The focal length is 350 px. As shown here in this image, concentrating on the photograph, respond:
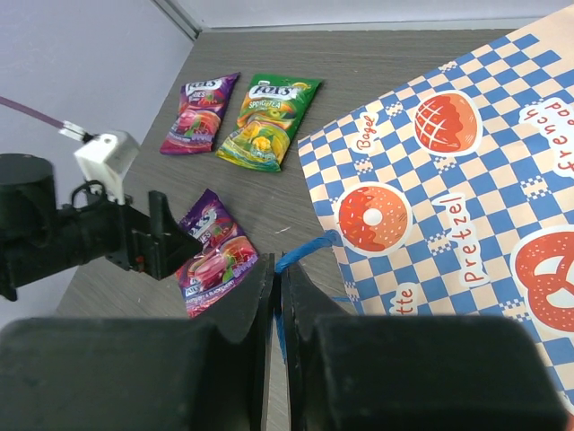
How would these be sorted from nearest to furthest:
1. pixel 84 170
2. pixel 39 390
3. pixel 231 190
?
1. pixel 39 390
2. pixel 84 170
3. pixel 231 190

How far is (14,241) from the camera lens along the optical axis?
0.311 m

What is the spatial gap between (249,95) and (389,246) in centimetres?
44.0

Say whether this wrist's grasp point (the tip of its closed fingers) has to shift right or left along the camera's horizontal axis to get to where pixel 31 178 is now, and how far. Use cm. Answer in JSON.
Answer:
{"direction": "left", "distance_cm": 20.7}

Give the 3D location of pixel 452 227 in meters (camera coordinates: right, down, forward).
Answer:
(0.097, 0.004, 0.200)

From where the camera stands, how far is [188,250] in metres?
0.439

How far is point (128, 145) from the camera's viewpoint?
14.39 inches

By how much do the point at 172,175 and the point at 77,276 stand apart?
294 millimetres

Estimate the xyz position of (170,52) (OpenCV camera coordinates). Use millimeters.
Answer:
(-249, -373, 782)

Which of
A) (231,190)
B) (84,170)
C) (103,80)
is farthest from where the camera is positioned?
(103,80)

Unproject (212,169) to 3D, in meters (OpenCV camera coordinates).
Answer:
(-0.120, -0.086, 0.602)

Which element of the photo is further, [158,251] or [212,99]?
[212,99]

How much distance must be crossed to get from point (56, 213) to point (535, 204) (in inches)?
14.71

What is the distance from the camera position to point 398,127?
241mm

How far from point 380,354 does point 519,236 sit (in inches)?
7.96

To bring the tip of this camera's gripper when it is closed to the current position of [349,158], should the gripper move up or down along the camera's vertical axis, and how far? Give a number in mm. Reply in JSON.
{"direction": "up", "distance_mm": 60}

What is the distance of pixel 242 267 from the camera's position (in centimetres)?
48.5

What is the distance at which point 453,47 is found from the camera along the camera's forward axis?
444 millimetres

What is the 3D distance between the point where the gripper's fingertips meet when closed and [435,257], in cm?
10.0

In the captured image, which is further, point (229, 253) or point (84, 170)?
point (229, 253)

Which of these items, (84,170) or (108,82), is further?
(108,82)

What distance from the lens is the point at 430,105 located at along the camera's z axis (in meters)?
0.239

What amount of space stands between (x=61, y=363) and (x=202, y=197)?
546mm

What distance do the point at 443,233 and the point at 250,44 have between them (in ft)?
1.940

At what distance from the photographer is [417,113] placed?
240 mm

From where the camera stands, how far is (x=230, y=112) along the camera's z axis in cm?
62.3

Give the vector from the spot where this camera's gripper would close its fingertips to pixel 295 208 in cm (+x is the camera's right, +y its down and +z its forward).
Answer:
(2.1, -3.3, 33.9)
